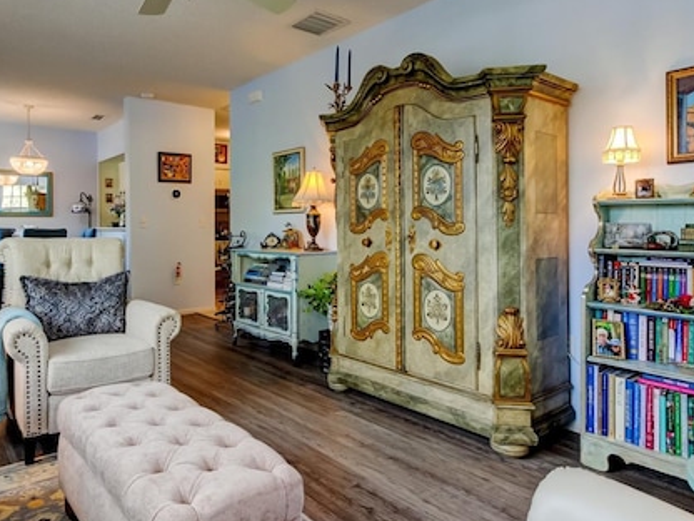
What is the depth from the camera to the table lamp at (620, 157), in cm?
243.2
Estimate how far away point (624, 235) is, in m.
2.420
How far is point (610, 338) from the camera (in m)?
2.377
